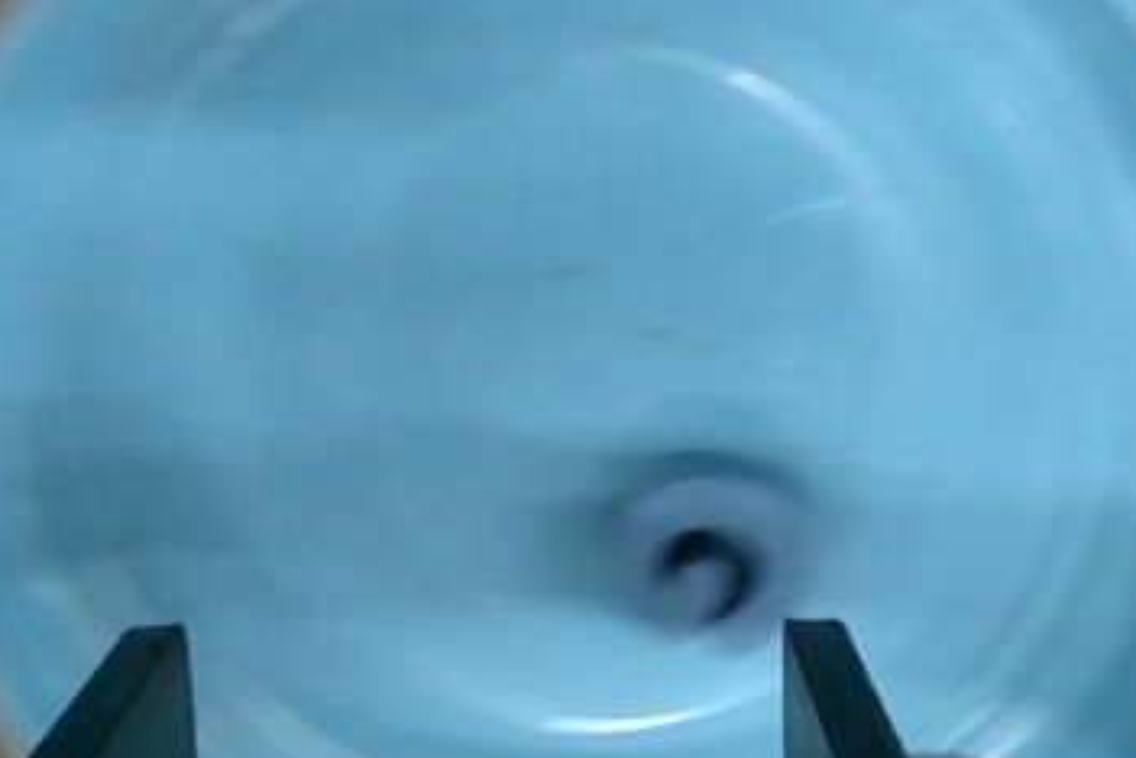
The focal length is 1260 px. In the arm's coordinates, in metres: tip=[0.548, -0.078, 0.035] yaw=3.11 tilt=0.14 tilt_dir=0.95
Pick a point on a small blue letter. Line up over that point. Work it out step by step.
Small blue letter: pixel (697, 558)
Going straight down, the gripper lands at: (516, 527)
Error right in the image: about 0.029 m
Error up in the image: about -0.002 m
Image right, in the arm's axes = (cos(yaw), sin(yaw)) = (cos(3.11), sin(3.11)) = (-1.000, 0.032)
Image up, in the arm's axes = (-sin(yaw), cos(yaw)) = (-0.032, -1.000)
Move = error right * image right + error up * image up = 0.029 * (-1.000, 0.032) + (-0.002) * (-0.032, -1.000) = (-0.029, 0.003) m
New position = tip + move = (0.548, -0.078) + (-0.029, 0.003) = (0.519, -0.075) m
Length of the move = sqrt((-0.029)^2 + 0.003^2) = 0.029 m
Lined up to begin with (within 0.02 m)? 0.029 >= 0.02, so no
